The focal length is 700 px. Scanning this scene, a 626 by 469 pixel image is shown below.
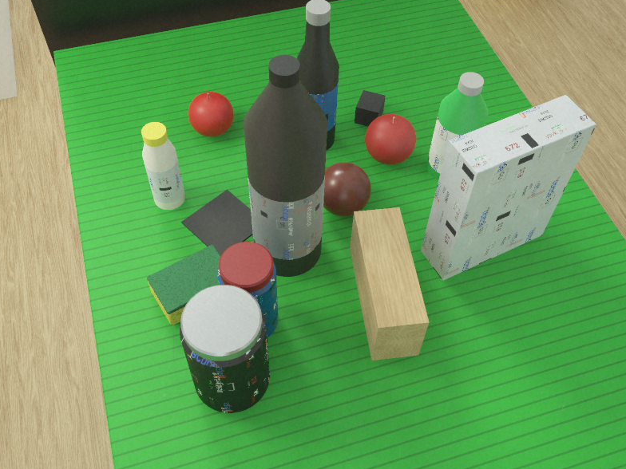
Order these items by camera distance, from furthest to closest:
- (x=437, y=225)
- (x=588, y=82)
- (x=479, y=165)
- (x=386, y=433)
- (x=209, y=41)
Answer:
1. (x=588, y=82)
2. (x=209, y=41)
3. (x=437, y=225)
4. (x=386, y=433)
5. (x=479, y=165)

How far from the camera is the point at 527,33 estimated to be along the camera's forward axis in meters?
2.205

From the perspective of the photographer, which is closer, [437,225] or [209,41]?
[437,225]

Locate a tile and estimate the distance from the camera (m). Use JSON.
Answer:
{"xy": [221, 222], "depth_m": 0.936}

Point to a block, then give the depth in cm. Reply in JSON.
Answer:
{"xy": [387, 284], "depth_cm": 79.1}

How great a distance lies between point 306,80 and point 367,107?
5.89 inches

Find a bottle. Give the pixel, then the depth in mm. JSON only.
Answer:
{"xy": [457, 118], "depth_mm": 892}

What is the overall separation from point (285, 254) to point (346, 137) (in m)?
0.265

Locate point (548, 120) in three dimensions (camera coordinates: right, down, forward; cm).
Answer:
(25.9, -12.5, 76.6)

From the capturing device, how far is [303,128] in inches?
27.38

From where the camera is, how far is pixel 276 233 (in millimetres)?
816

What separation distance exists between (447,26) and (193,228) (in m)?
0.584

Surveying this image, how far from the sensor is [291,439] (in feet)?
2.523

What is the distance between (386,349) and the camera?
806 millimetres

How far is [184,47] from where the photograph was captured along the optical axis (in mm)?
1146

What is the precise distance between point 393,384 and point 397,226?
0.188 metres

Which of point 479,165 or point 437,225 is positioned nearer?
point 479,165

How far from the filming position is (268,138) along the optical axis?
0.698 m

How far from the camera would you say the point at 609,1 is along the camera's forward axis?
90.91 inches

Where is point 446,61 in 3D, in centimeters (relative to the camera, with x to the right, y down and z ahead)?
(21.9, -28.3, 113.8)
